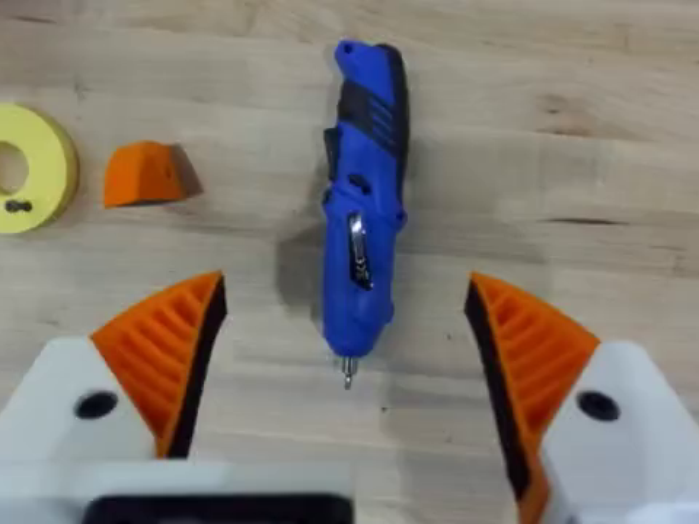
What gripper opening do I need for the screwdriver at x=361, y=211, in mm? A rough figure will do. Something like 54 millimeters.
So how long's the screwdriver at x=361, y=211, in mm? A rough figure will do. close to 202 millimeters
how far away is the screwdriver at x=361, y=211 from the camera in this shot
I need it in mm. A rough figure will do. 339 millimeters or so.
